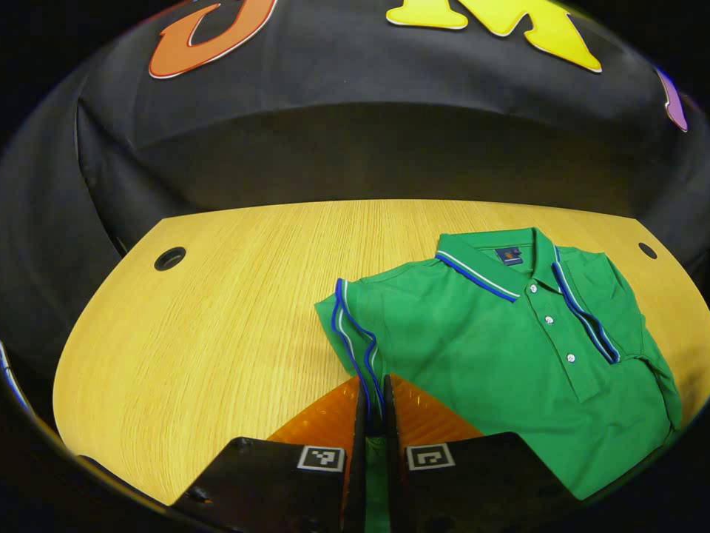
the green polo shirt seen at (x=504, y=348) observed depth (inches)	6.0
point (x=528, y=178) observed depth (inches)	11.1
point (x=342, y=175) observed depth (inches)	12.3
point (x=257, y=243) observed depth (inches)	12.1
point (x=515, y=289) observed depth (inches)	7.5
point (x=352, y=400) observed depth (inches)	4.0
